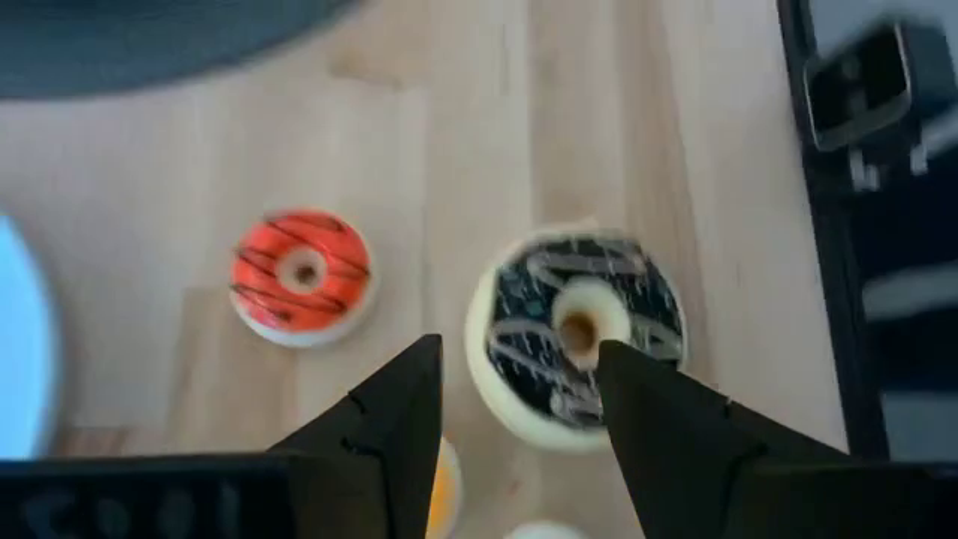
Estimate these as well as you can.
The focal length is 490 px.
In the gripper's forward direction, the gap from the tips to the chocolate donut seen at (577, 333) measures 5.8 cm.
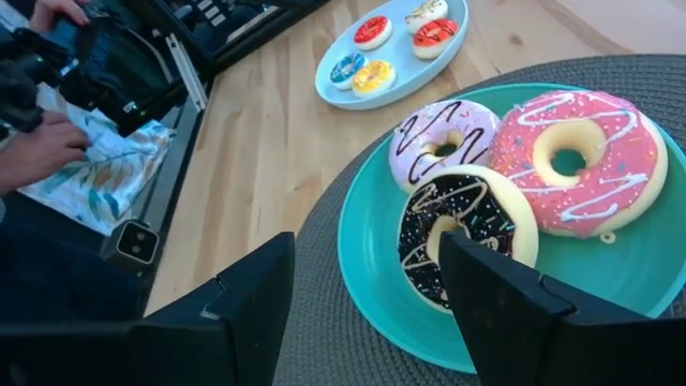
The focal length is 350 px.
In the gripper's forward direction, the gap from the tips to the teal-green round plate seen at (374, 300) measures 8.8 cm.
